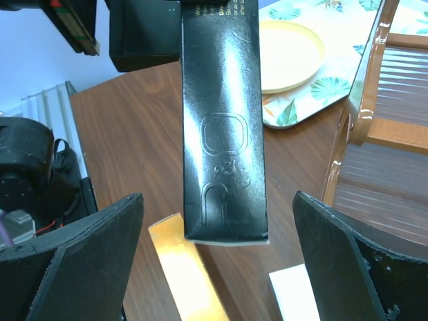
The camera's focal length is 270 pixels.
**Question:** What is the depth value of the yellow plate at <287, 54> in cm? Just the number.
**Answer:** 50.5

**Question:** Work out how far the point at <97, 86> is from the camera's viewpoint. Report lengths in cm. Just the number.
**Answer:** 55.1

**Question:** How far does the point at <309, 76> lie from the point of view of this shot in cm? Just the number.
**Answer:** 43.9

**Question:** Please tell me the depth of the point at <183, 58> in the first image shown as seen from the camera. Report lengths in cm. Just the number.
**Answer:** 13.0

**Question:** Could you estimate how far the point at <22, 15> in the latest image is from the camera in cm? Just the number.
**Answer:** 46.0

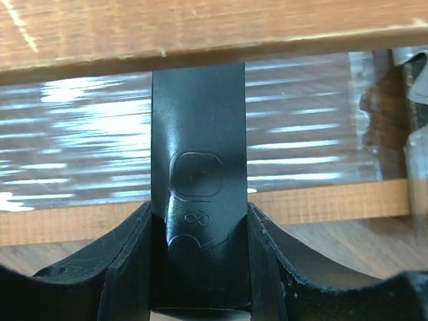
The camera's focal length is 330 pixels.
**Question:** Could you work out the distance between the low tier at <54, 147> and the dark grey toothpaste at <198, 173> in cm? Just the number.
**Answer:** 12.7

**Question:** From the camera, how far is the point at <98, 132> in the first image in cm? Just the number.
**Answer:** 47.4

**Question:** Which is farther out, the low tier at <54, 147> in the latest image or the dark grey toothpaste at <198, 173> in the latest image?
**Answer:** low tier

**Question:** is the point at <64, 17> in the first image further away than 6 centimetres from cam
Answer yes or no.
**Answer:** Yes.

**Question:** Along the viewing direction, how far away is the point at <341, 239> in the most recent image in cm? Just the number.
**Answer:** 20.5

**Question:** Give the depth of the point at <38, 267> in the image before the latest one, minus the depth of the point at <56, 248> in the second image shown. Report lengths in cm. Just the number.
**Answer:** -14.0

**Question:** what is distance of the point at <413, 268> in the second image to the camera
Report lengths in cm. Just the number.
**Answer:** 20.3

